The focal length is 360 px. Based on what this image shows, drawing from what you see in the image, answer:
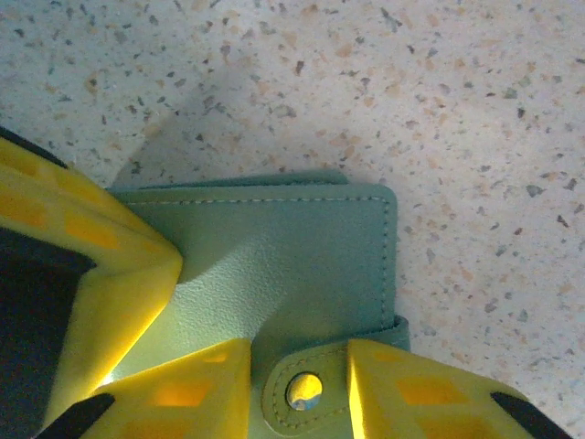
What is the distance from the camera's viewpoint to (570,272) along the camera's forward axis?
9.9 centimetres

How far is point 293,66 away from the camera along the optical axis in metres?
0.10

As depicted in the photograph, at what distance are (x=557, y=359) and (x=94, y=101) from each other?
0.497 feet

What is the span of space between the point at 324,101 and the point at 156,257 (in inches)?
2.28

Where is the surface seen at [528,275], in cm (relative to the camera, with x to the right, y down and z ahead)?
(6.6, 1.5, 10.0)

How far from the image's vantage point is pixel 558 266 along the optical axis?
0.10m

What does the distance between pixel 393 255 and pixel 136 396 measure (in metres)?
0.07

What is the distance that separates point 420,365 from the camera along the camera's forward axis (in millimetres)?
73

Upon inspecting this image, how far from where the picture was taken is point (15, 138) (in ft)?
0.26

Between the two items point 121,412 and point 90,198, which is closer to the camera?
point 121,412

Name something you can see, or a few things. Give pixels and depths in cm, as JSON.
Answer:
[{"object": "card holder", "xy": [302, 265], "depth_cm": 9.2}]

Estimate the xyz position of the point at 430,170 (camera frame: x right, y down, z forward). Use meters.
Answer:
(0.037, -0.014, 0.097)

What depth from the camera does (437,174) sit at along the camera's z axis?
97 mm

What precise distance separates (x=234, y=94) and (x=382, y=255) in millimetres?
58

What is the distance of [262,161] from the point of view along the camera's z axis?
0.323 ft

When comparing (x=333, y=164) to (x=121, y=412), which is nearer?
(x=121, y=412)

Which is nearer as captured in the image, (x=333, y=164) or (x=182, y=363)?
(x=182, y=363)

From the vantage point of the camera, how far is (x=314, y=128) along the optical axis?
9.7cm
